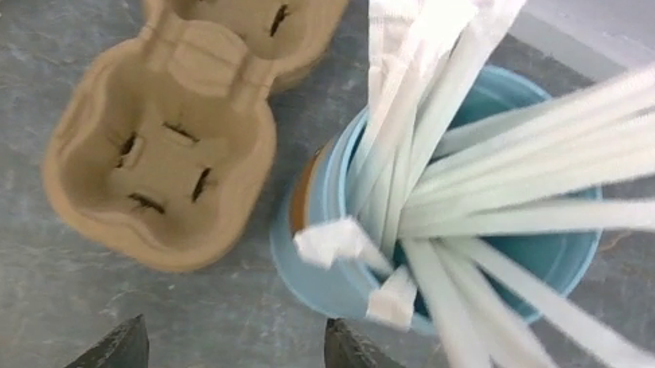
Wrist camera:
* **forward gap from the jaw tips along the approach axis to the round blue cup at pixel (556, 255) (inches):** 3
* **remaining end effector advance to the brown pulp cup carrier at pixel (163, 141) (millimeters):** 182
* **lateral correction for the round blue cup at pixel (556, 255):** right
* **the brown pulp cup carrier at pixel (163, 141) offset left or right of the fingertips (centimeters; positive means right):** -4
